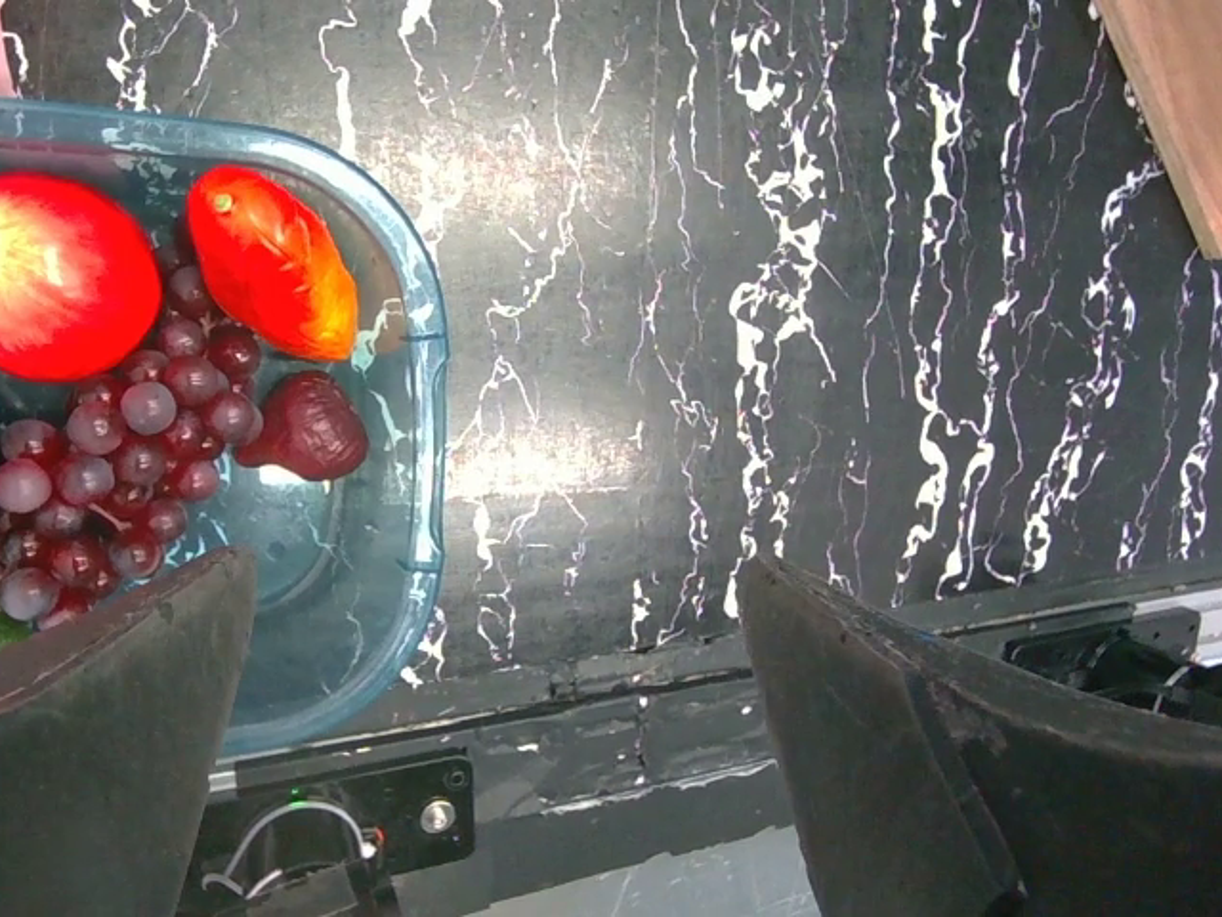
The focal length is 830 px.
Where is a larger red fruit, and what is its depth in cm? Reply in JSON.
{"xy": [41, 266], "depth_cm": 29.1}
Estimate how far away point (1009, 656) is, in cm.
60.8
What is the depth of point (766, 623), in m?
0.136
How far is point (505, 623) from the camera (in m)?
0.467
